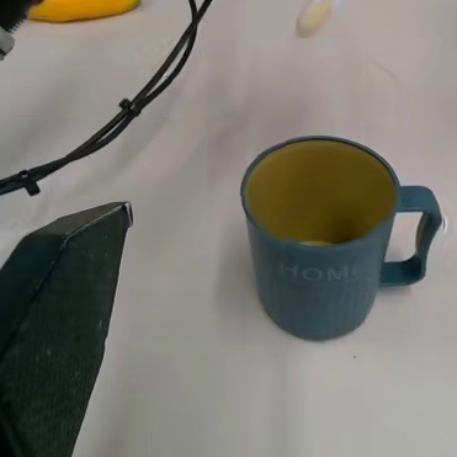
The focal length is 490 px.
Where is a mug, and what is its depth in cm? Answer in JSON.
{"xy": [330, 283], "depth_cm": 23.4}
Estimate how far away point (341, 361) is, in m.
0.265
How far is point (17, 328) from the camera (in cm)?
6.0
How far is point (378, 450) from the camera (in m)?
0.231
